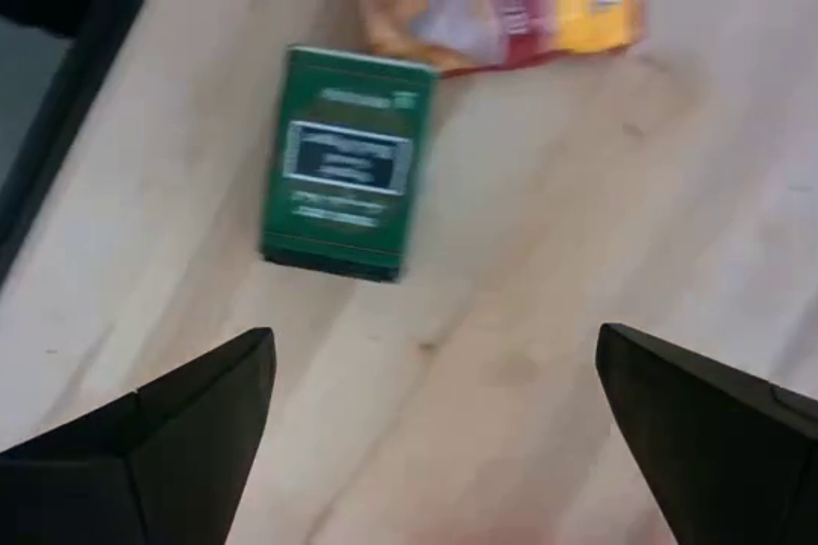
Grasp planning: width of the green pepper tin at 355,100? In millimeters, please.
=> About 55 millimeters.
